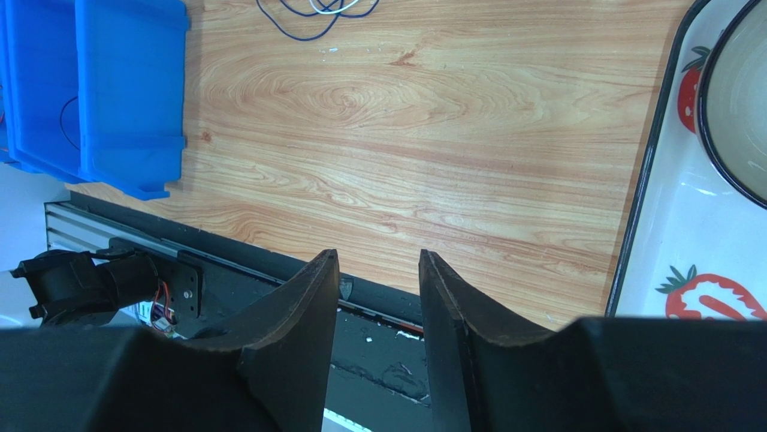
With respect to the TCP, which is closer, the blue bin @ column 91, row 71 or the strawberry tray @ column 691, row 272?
Of the two candidates, the blue bin @ column 91, row 71 and the strawberry tray, the one nearest the TCP is the strawberry tray.
